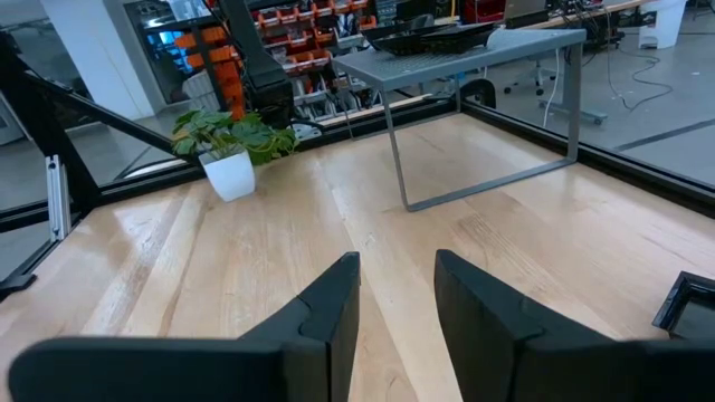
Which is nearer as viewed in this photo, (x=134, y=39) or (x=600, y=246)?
(x=600, y=246)

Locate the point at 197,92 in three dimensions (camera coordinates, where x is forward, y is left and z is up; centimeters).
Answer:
(249.9, 112.3, 77.0)

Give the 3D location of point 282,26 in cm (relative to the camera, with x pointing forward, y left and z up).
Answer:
(197.4, 42.1, 97.0)

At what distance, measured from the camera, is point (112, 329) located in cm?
34.0

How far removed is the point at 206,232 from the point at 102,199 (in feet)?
1.053

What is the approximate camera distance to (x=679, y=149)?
192.5 centimetres

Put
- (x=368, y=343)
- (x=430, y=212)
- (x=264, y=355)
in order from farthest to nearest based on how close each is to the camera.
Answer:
(x=430, y=212), (x=368, y=343), (x=264, y=355)

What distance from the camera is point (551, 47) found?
14.94 inches

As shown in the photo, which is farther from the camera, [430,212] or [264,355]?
[430,212]

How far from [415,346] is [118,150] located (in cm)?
426.8

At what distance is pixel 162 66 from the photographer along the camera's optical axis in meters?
4.244

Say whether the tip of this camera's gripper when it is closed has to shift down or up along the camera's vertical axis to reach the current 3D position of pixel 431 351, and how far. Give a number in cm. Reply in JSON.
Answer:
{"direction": "down", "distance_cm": 8.6}

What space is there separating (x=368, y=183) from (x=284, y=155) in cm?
24.8

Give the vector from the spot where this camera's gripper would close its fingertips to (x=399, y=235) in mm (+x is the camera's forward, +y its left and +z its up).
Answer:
(278, -33, -16)

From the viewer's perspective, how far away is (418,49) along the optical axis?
0.457m

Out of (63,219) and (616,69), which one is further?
(616,69)

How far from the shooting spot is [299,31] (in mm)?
2001

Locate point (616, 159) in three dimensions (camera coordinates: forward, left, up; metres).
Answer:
(0.401, -0.288, 0.049)

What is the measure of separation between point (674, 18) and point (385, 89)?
4138 mm

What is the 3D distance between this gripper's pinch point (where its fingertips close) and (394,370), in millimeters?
167

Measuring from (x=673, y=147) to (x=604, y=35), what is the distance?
1622 mm

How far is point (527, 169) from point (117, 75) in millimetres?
4574

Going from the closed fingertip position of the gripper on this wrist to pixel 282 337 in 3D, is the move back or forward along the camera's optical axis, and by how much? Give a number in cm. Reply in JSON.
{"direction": "back", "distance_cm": 5.2}

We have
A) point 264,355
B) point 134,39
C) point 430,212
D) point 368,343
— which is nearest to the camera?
point 264,355

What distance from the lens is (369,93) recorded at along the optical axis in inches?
87.74

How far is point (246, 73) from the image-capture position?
1.994 ft

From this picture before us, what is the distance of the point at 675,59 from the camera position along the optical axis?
10.749 ft
